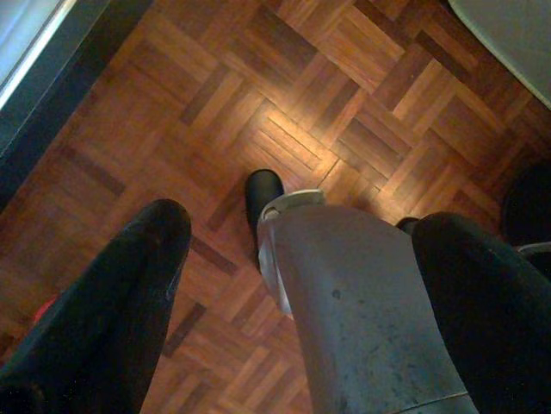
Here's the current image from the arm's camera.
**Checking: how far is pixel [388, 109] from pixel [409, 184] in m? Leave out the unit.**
0.136

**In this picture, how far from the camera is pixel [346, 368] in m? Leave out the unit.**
0.105

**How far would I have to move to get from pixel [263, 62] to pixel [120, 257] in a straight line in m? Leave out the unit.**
0.563

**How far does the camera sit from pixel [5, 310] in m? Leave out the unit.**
0.583

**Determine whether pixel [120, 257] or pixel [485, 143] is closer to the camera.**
pixel [120, 257]

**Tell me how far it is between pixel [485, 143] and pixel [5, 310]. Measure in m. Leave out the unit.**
0.877

